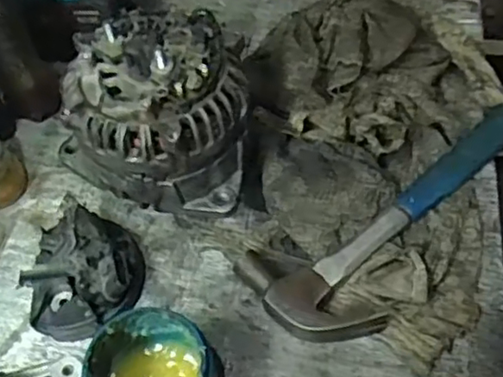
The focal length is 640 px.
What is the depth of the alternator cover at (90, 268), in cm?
56.9
